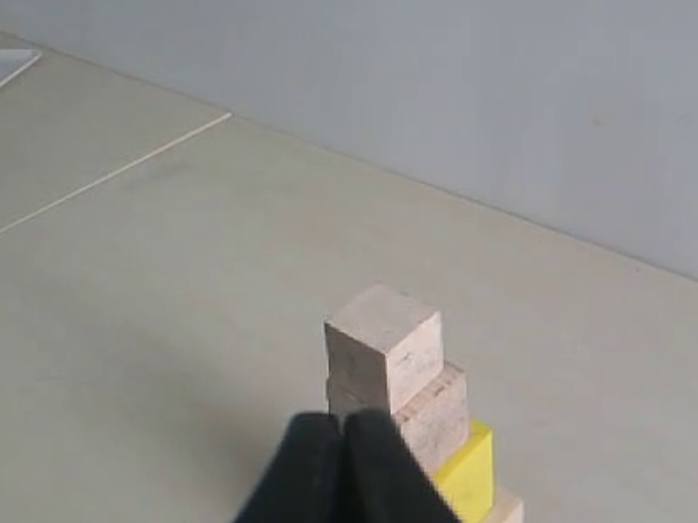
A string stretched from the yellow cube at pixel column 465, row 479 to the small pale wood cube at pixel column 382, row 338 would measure 10.0 centimeters.
